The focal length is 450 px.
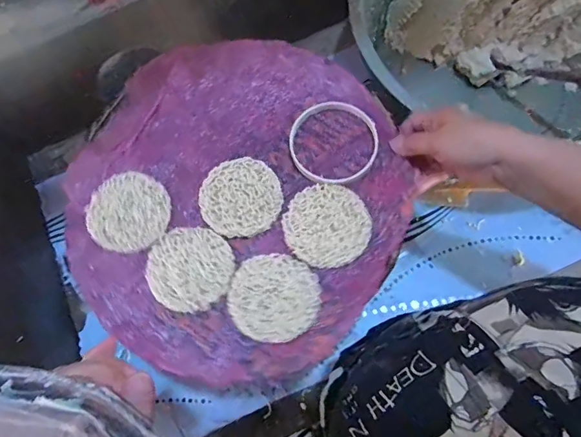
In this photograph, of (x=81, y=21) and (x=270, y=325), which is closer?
(x=270, y=325)

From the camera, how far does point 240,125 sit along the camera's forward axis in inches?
18.73

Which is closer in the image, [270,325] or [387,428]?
[387,428]

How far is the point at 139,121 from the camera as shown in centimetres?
48.2

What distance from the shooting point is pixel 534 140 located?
1.190 feet

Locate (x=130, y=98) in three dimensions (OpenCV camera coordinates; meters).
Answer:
(-0.174, -0.130, 0.487)

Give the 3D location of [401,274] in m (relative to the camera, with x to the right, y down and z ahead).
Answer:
(0.155, 0.078, 0.622)

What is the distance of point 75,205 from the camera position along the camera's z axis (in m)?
0.447

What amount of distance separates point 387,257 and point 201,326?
0.595 ft

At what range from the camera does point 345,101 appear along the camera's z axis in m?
0.463

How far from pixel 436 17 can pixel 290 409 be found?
1.961 feet

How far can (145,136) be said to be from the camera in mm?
478

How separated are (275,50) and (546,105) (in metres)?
0.445

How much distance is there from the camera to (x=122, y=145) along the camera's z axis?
0.476m

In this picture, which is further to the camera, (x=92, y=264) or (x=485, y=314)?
(x=92, y=264)

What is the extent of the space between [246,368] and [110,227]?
19.0 cm

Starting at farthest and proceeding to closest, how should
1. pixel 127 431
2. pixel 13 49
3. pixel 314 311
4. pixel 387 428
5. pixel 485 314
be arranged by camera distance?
1. pixel 13 49
2. pixel 314 311
3. pixel 485 314
4. pixel 387 428
5. pixel 127 431

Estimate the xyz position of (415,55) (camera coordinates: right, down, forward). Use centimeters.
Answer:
(20.2, -26.3, 72.4)

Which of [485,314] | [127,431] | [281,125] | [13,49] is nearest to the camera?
[127,431]

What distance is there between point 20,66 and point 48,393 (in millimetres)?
610

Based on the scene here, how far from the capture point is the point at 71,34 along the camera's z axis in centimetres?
66.4

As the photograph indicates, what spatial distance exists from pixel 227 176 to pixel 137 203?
0.093 m

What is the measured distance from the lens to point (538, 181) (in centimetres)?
37.8
